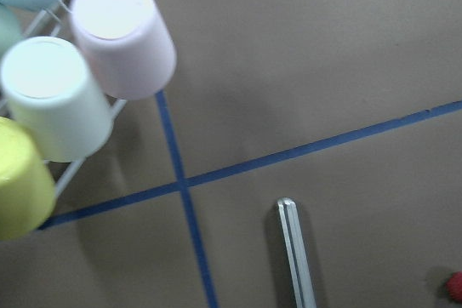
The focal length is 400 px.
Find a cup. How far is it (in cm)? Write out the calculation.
Location: (120, 31)
Edge pixels: (84, 54), (161, 18)
Size in the image = sqrt((161 - 84)^2 + (54 - 18)^2) = 85 px
Real size: about 6.0 cm
Distance from the camera = focal length * real size / size in the image = 400 * 6.0 / 85 = 28.2 cm
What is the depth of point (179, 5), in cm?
43.0
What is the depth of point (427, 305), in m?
0.38
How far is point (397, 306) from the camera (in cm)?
38.4
